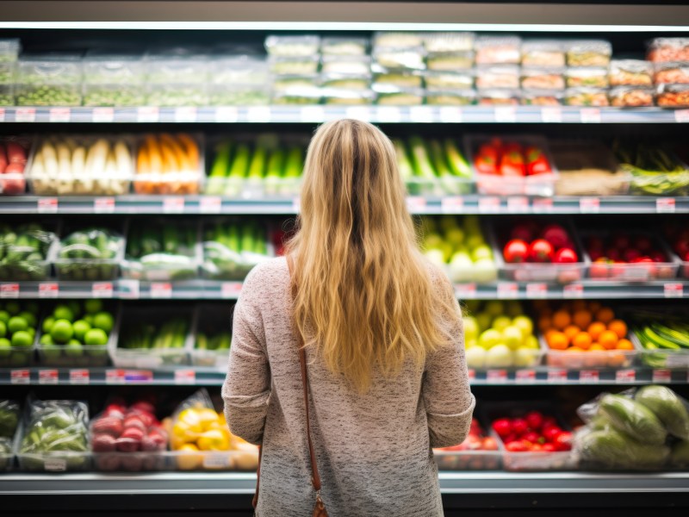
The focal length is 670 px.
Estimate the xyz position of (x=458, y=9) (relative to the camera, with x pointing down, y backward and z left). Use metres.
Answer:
(-1.02, -2.75, -0.47)

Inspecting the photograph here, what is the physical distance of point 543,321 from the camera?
10.6 ft

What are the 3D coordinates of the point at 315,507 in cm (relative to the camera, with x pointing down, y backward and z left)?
(61, -163, 7)

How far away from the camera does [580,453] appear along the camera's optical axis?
9.50ft

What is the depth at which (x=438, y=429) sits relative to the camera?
1749mm

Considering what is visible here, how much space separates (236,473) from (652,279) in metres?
2.04

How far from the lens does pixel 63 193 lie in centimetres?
296

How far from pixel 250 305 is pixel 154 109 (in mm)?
1559

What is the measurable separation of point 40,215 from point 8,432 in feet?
3.45

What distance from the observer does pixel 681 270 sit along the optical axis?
9.98ft

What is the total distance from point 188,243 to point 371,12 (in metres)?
1.37

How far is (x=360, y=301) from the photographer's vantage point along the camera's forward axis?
153 centimetres

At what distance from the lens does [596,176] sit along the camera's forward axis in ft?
10.3

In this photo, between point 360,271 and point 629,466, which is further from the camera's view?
point 629,466

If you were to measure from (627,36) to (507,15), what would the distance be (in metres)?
0.83

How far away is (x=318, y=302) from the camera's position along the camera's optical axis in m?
1.53

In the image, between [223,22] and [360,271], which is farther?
[223,22]

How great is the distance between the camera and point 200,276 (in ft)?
9.93

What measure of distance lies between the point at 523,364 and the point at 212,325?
1519mm

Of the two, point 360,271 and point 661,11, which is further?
point 661,11

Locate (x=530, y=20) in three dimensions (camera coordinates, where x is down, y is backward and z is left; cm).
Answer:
(-99, -276, -77)
